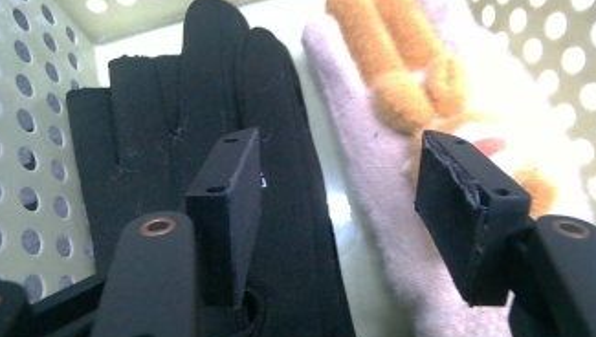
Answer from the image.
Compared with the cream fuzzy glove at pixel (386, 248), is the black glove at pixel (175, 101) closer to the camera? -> No
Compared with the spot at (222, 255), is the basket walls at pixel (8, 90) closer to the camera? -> No
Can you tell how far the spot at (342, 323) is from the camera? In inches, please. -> About 6 inches from the camera.
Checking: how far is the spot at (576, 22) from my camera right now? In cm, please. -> Around 13 centimetres.
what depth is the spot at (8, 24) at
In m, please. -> 0.15 metres, roughly.
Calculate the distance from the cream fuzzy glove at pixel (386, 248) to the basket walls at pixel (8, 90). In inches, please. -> It's about 6 inches.
